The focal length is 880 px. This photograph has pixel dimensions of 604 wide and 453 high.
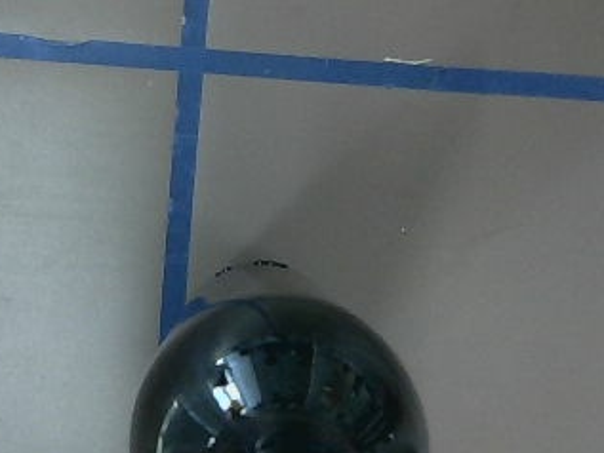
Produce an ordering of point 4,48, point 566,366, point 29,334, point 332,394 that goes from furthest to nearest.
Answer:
point 566,366, point 29,334, point 4,48, point 332,394

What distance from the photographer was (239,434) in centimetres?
18.5

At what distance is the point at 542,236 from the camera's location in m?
0.380

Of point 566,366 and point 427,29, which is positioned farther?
point 566,366

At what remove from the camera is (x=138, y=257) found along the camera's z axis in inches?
14.34

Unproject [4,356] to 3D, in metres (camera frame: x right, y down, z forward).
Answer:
(-0.126, 0.055, 0.367)

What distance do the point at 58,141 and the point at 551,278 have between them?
0.214 m

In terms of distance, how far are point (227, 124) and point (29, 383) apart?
13.9 cm

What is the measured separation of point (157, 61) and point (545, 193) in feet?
0.556

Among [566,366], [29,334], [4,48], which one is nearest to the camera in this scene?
[4,48]

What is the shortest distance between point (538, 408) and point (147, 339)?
0.170 meters

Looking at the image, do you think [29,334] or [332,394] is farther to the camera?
[29,334]

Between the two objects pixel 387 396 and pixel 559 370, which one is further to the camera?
pixel 559 370

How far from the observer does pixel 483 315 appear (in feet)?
1.259

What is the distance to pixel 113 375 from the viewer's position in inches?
14.68

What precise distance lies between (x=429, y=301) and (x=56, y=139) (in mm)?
170

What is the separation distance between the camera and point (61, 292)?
36.4cm

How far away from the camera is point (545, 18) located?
1.187 feet

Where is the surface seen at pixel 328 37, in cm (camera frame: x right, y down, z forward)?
(1.1, -7.7, 35.4)

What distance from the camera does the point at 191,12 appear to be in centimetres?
34.7

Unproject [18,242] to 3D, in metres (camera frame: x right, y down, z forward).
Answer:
(-0.118, 0.007, 0.358)

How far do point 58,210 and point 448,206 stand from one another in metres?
0.162

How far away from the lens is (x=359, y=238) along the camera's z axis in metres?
0.372
